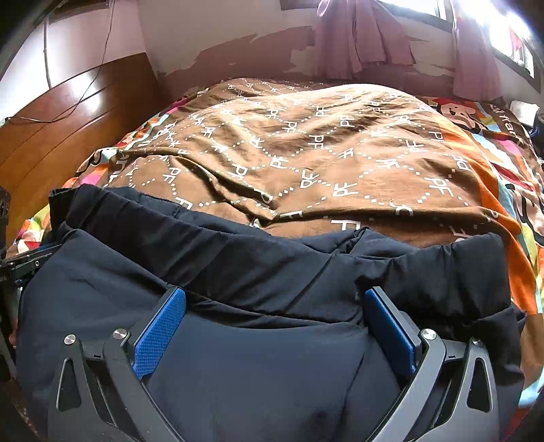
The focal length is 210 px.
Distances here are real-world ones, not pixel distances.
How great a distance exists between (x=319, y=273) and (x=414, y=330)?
6.6 cm

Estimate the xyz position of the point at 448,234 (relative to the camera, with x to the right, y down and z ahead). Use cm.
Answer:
(15.0, 0.4, 13.3)

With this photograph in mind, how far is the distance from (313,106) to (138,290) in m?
0.426

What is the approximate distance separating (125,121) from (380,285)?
128.7 centimetres

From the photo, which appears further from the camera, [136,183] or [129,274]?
[136,183]

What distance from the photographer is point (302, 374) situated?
0.271ft

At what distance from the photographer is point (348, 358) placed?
86 mm

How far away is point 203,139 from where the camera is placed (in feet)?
1.130

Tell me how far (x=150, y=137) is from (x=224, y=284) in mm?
697

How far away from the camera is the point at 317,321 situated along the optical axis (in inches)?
4.36

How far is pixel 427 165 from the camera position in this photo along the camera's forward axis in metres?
0.188

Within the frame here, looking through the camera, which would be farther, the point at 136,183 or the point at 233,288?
the point at 136,183

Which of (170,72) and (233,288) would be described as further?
(170,72)

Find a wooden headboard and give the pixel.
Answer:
[68, 126]

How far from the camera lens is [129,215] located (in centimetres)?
15.1

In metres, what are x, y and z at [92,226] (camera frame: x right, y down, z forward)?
(-0.181, -0.004, 0.155)

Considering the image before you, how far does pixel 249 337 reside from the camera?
0.106 m

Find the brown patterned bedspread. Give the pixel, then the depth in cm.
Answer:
(323, 153), 29.9 cm

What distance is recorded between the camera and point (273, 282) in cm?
12.5
